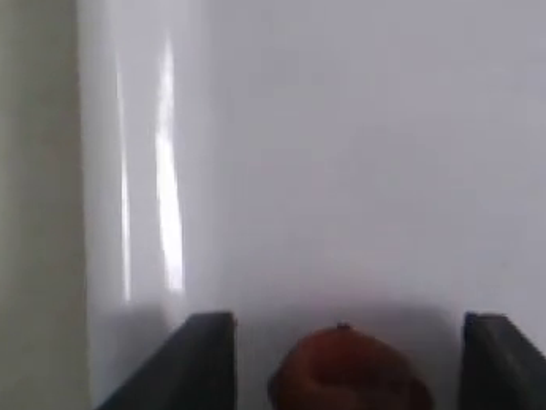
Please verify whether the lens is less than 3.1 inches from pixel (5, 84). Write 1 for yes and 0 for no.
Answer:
0
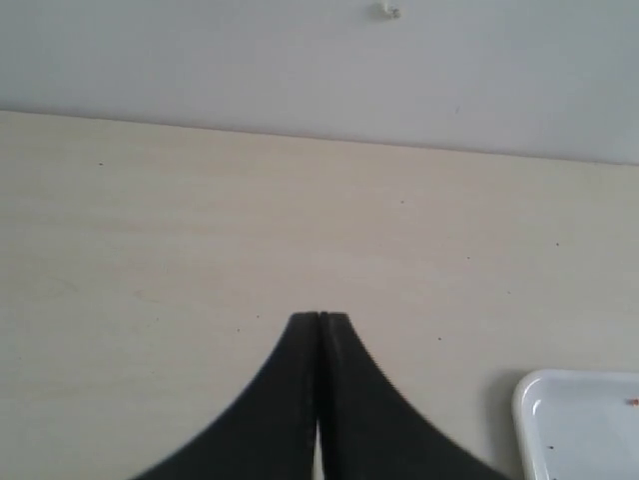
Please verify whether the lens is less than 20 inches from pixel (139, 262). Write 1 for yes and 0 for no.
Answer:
1
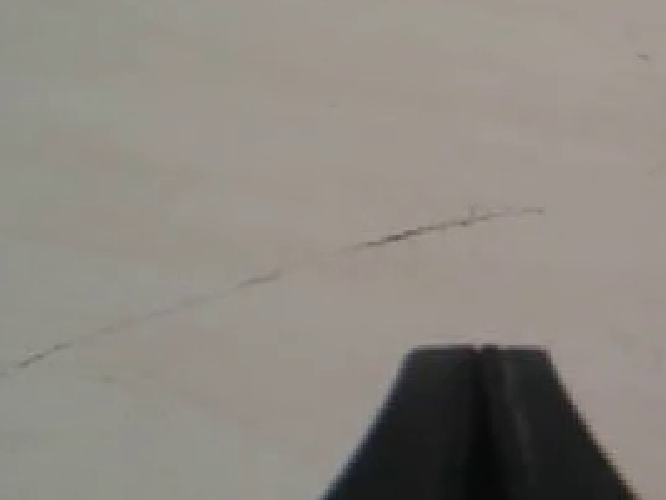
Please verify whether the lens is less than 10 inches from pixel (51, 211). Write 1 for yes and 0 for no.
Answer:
0
